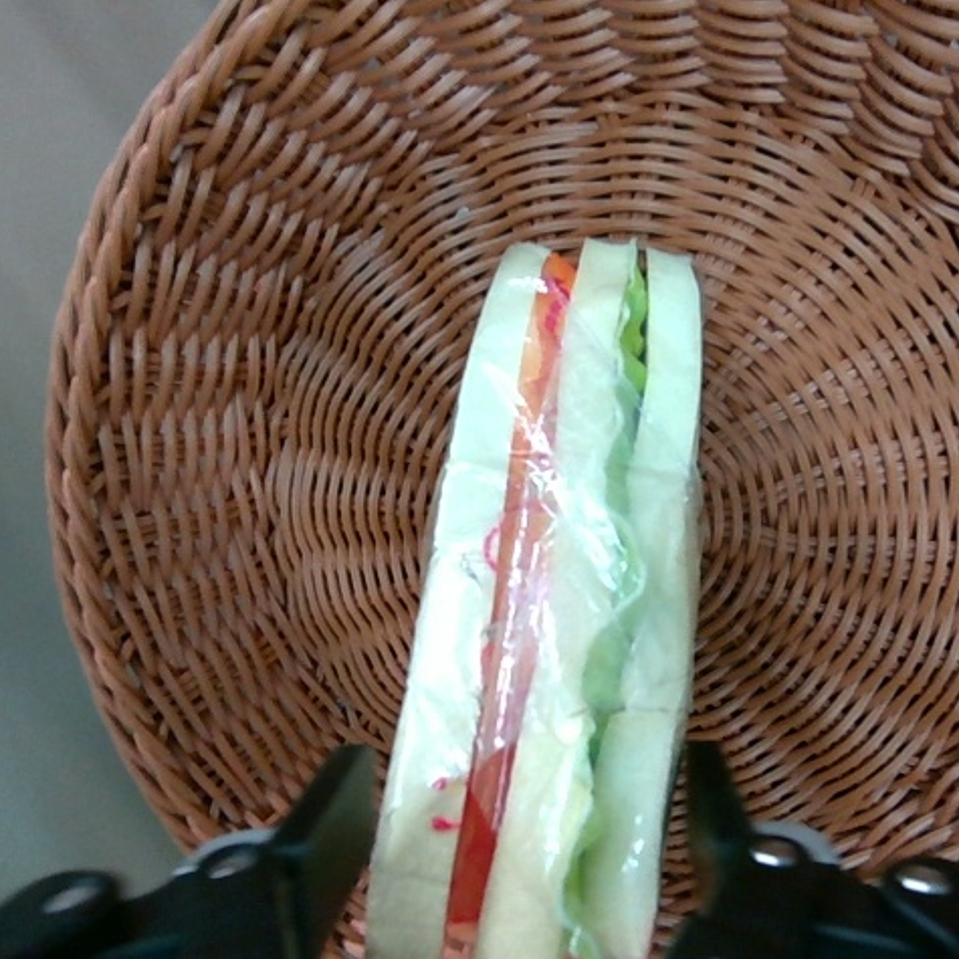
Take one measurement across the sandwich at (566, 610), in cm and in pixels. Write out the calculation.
Physical size ≈ 5.0 cm
Opposite edges: (423, 588), (693, 630)
Apparent size = √((693 - 423)² + (630 - 588)²) = 273 px
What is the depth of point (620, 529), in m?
0.14
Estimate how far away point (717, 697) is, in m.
0.22
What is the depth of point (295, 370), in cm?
23.6
